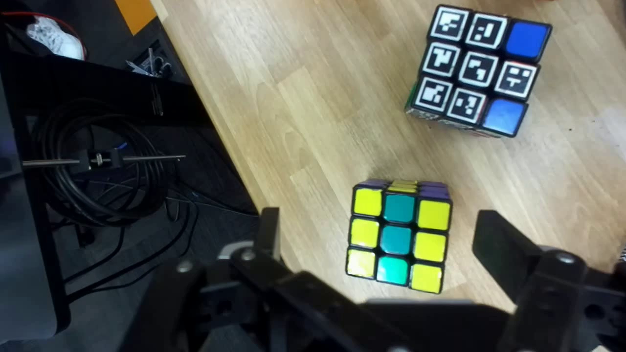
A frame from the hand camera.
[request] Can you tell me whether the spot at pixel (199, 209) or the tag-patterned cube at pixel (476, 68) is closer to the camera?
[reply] The tag-patterned cube at pixel (476, 68).
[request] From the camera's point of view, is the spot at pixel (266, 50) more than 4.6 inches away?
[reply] Yes.
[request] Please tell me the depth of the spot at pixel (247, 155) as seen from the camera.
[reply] 27.9 centimetres.
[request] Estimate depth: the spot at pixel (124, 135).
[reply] 47.0 centimetres.
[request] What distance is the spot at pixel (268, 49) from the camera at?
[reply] 26.4 centimetres.
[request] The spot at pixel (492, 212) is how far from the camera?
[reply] 14.9 centimetres.
